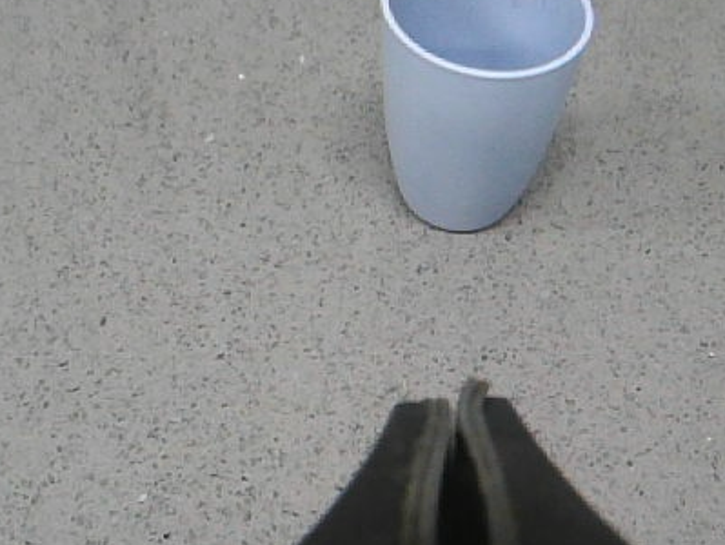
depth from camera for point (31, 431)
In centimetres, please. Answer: 33.3 cm
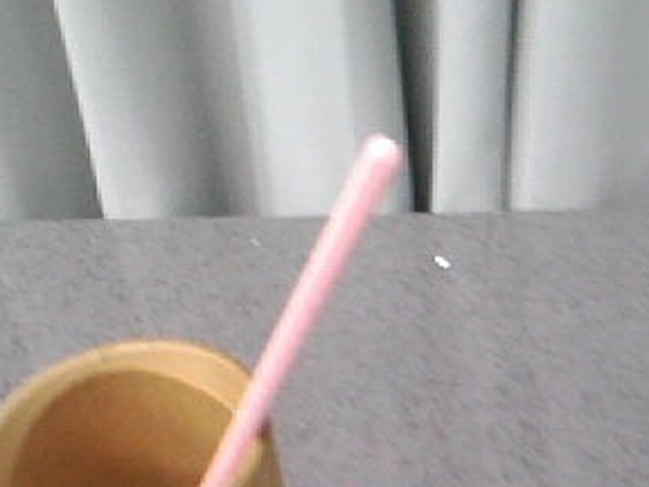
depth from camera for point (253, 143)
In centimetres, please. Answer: 65.4 cm
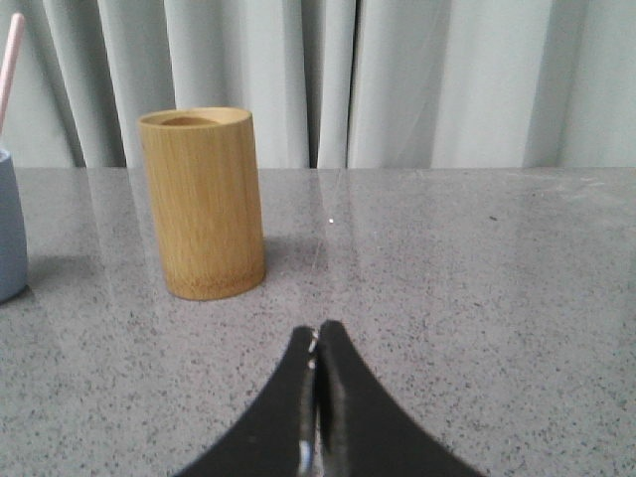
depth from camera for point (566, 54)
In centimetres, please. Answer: 61.7 cm
